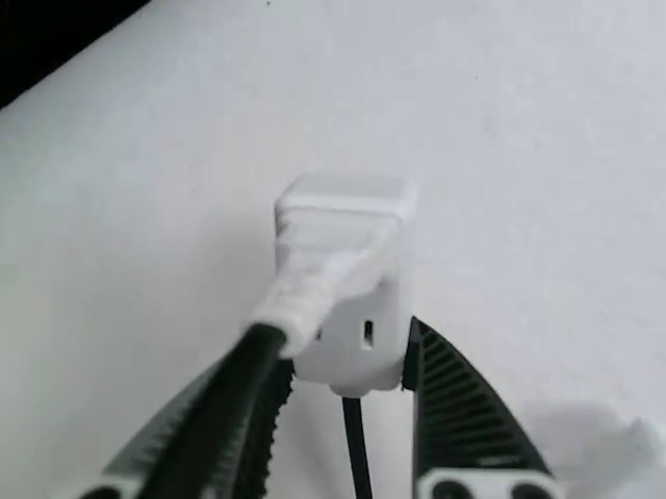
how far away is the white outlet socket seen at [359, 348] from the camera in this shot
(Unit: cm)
Its depth is about 11.2 centimetres.
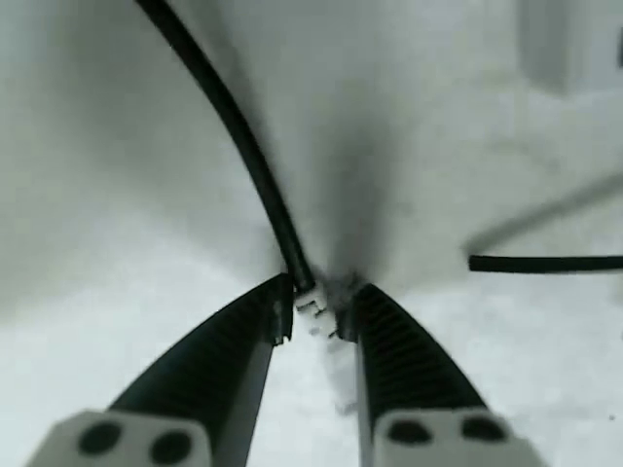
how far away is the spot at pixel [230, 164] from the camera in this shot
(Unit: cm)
Its depth is about 10.4 centimetres.
